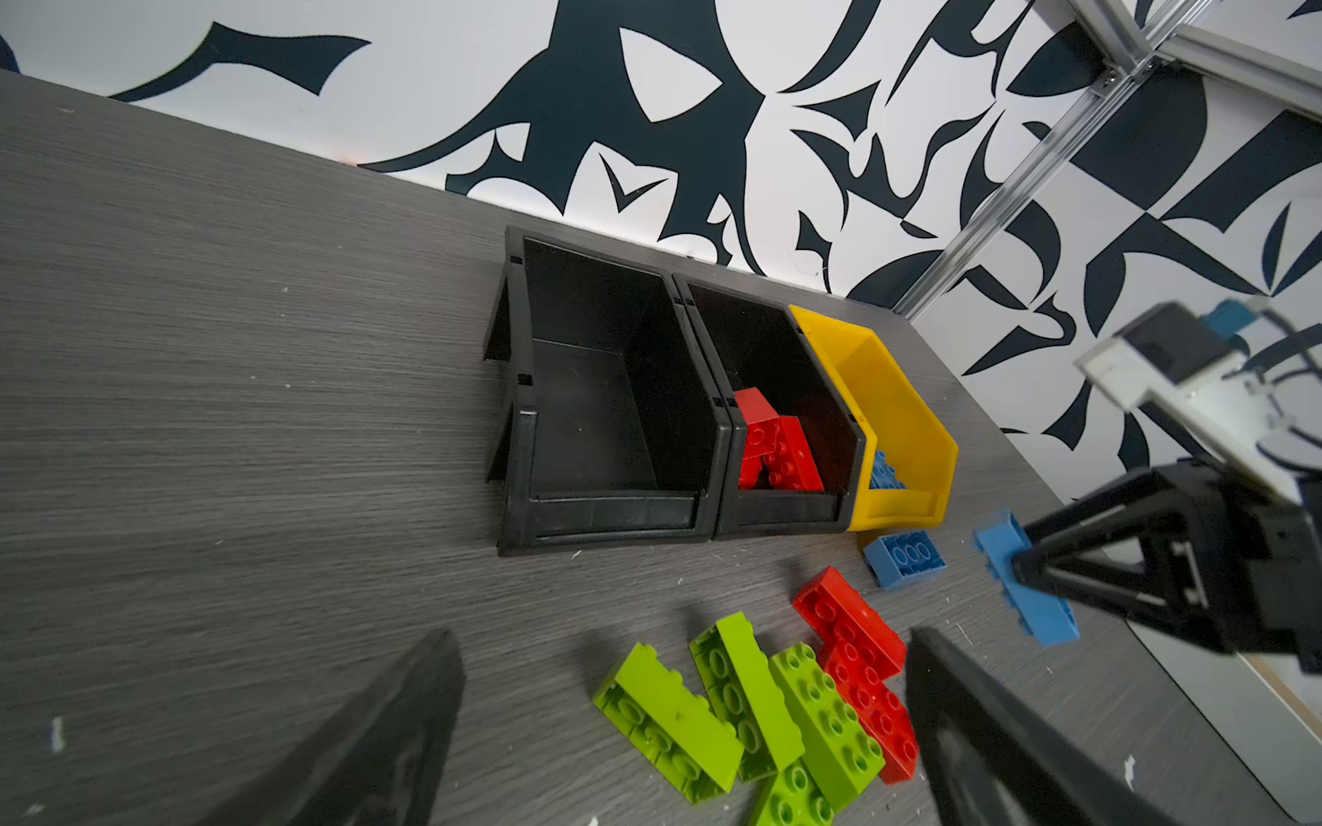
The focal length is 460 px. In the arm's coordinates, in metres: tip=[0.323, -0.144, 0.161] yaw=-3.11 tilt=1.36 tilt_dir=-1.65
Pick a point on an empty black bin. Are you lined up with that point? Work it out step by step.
Empty black bin: pixel (594, 518)
Where the gripper would land if it went straight down: (504, 817)
Gap right in the image ≈ 0.010 m
Gap up in the image ≈ 0.110 m
Image right, in the arm's axes = (cos(yaw), sin(yaw)) = (cos(-3.11), sin(-3.11)) = (-1.000, -0.032)
Image up, in the arm's axes = (-sin(yaw), cos(yaw)) = (0.032, -1.000)
Move = gap right * image right + gap up * image up = 0.010 * (-1.000, -0.032) + 0.110 * (0.032, -1.000) = (-0.006, -0.110) m
Target = tip + move = (0.323, -0.144) + (-0.006, -0.110) = (0.317, -0.254) m
Distance to move = sqrt((-0.006)^2 + (-0.110)^2) = 0.110 m
Lined up (within 0.02 m)? 0.110 >= 0.02, so no
